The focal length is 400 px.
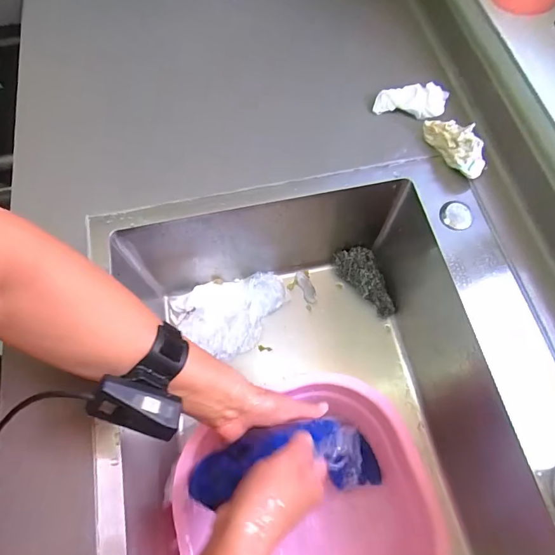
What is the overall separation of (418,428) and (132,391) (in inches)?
15.51

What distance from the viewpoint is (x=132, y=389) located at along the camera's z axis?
1.049 feet

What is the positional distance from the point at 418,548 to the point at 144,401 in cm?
36.5

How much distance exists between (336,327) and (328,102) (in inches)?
23.26

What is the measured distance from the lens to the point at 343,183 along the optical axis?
0.48 metres

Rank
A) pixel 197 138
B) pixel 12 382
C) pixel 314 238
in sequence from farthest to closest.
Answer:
pixel 197 138 > pixel 314 238 > pixel 12 382

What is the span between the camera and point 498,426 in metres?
0.67

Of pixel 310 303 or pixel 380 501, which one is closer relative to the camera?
pixel 380 501

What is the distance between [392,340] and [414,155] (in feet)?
0.88

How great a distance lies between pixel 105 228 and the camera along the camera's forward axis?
464 millimetres

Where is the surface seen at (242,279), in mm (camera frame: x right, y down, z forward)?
(-54, 3, 620)

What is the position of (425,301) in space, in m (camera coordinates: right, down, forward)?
(0.254, 0.042, 0.691)

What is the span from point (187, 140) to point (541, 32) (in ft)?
2.96

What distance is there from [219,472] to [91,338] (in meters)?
0.17

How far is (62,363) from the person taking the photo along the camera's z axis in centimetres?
32.1

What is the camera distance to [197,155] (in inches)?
47.07

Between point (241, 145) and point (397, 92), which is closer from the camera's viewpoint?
point (397, 92)

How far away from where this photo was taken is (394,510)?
486mm

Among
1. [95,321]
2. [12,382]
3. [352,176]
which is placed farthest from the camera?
[352,176]

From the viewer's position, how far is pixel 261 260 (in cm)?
60.4

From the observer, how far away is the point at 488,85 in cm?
54.3

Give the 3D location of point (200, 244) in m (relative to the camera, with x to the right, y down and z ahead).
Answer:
(-0.102, -0.045, 0.538)

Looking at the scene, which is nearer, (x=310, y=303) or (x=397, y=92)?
(x=397, y=92)
